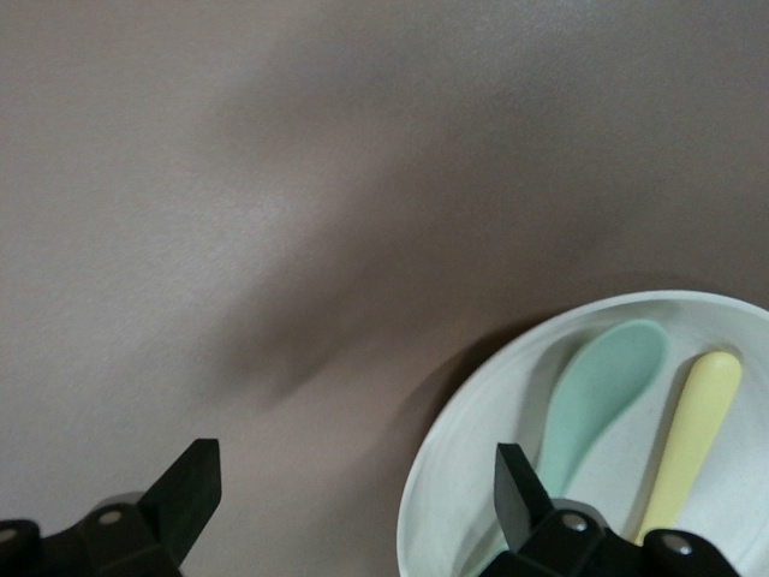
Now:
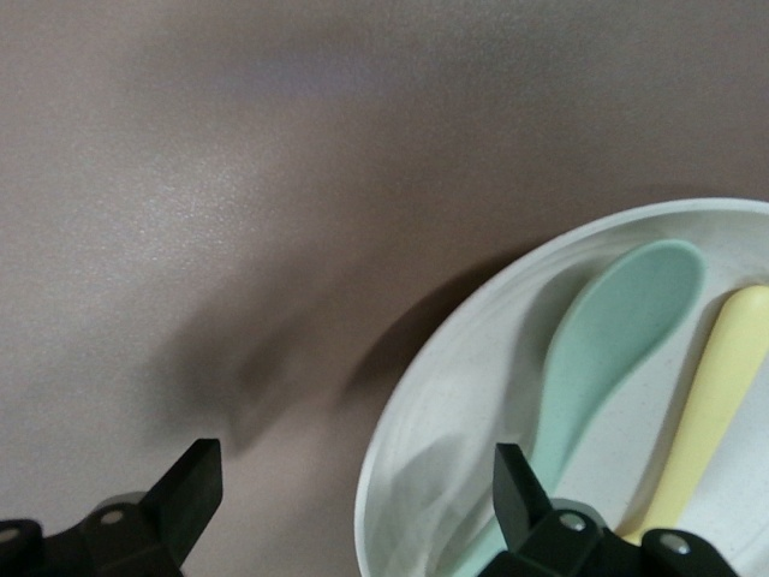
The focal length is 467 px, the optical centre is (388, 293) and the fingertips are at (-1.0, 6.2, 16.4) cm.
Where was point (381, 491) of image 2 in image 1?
[417, 510]
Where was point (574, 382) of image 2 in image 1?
[571, 425]
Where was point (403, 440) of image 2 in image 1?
[435, 468]
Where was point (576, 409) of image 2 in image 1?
[572, 447]
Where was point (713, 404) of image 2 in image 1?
[688, 446]
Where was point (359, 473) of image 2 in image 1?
[402, 491]
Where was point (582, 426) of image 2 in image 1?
[578, 460]
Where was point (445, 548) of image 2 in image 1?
[465, 562]
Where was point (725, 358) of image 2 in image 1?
[695, 409]
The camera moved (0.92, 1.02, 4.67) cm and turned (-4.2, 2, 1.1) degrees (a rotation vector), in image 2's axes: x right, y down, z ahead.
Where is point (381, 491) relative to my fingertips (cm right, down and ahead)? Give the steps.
In image 1: (417, 510)
Lens distortion: small
Corrected for the turn = (417, 510) rotated by (4.2, -2, -1.1) degrees = (404, 469)
Shift in x = 404 - 381 = 23 px
Pixels from centre = 404 - 388 = 16 px
Depth = (focal length · move right - pixels from centre · move ahead) / shift = (467 · 0.92 - 16 · 4.67) / 23 = (429.64 - 74.72) / 23 = 354.92 / 23 = 15.4 cm
Right of the camera = (x - centre x) · depth / focal length = (381 - 388) · 15.4 / 467 = -0.2 cm
Down from the camera = (y - centre y) · depth / focal length = (491 - 293) · 15.4 / 467 = 6.5 cm
Offset = (right, down, depth) - fingertips = (-0.2, 6.5, 15.4) - (-1.0, 6.2, 16.4) = (0.8, 0.3, -1.0) cm
Is that point where the fingertips would close? yes
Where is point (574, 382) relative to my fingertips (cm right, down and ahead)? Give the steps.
In image 1: (571, 425)
Lens distortion: small
Corrected for the turn = (571, 425) rotated by (4.2, -2, -1.1) degrees = (552, 384)
Shift in x = 552 - 574 = -22 px
Pixels from centre = 552 - 388 = 164 px
Depth = (focal length · move right - pixels from centre · move ahead) / shift = (467 · 0.92 - 164 · 4.67) / (-22) = (429.64 - 765.88) / (-22) = -336.24 / (-22) = 15.3 cm
Right of the camera = (x - centre x) · depth / focal length = (574 - 388) · 15.3 / 467 = 6.1 cm
Down from the camera = (y - centre y) · depth / focal length = (382 - 293) · 15.3 / 467 = 2.9 cm
Offset = (right, down, depth) - fingertips = (6.1, 2.9, 15.3) - (-1.0, 6.2, 16.4) = (7.1, -3.3, -1.1) cm
Is that point where the fingertips would close? no
